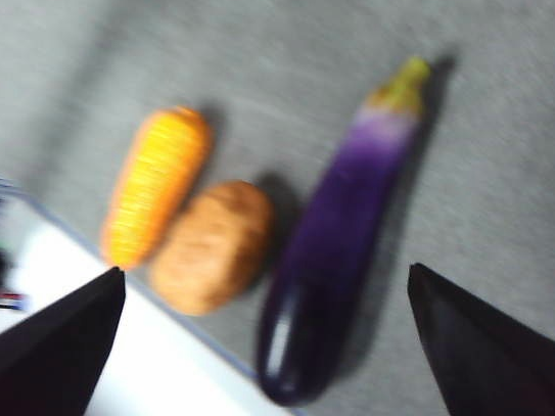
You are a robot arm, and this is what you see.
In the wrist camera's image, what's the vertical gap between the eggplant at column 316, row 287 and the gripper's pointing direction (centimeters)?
6.7 centimetres down
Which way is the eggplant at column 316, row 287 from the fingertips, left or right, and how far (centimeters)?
2.4 centimetres to the right
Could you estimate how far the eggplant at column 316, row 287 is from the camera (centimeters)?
about 23.2 centimetres
